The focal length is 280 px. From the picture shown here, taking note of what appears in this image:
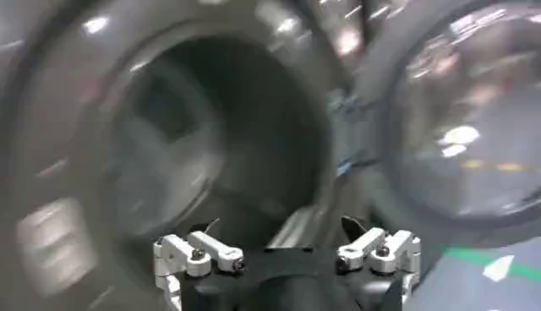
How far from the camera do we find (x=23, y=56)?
0.233m
